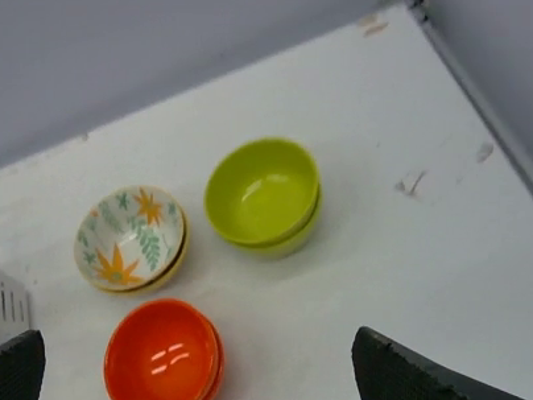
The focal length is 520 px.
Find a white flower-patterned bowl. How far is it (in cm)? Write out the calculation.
Pixel: (129, 238)
Edge pixels: (87, 280), (170, 197)
Size in pixels = sqrt((170 - 87)^2 + (280 - 197)^2) = 117 px
Real size ≈ 12.1 cm
Depth = focal length * real size / size in pixels = 520 * 12.1 / 117 = 53.8 cm
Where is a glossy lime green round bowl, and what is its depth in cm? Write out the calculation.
Pixel: (261, 193)
Edge pixels: (205, 192), (317, 192)
Size in pixels = 317 - 205 = 112 px
Real size ≈ 10.9 cm
Depth = focal length * real size / size in pixels = 520 * 10.9 / 112 = 50.6 cm
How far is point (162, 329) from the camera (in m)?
0.497
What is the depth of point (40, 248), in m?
0.649
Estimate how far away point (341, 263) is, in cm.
51.3
